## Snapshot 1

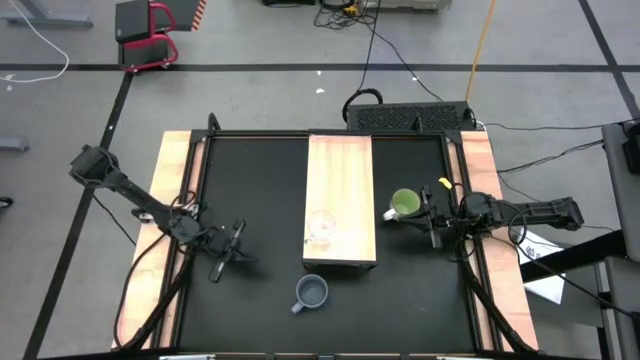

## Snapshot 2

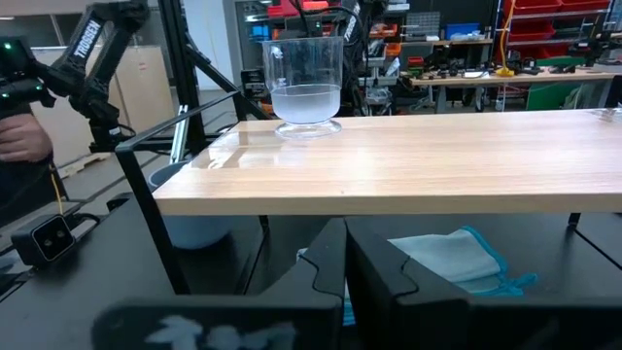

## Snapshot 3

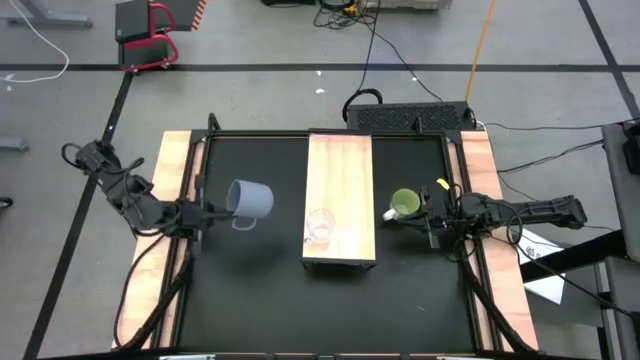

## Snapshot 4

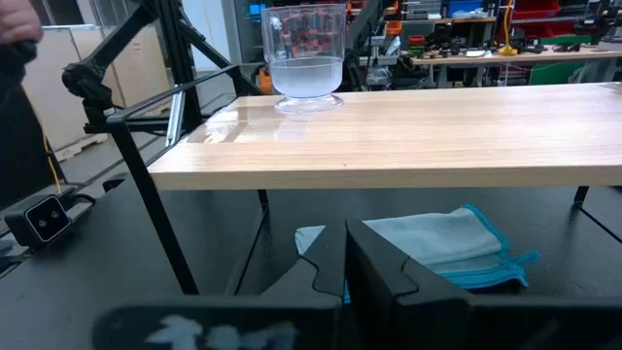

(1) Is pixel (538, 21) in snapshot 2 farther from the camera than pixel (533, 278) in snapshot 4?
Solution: Yes.
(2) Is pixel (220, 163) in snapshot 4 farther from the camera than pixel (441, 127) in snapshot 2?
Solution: No.
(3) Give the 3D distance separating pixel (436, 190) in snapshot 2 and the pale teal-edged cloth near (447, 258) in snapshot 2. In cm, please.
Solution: 18.4 cm.
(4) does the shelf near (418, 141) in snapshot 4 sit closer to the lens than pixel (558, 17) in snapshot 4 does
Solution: Yes.
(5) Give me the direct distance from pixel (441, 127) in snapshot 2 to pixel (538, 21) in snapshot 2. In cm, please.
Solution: 408.2 cm.
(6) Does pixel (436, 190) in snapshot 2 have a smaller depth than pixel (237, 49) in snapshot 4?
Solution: Yes.
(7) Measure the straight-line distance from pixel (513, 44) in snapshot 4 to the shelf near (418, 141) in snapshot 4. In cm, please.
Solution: 264.4 cm.
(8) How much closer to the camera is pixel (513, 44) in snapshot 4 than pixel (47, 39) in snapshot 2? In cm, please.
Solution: 126.1 cm.
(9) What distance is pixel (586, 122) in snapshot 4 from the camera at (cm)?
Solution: 21.8 cm.
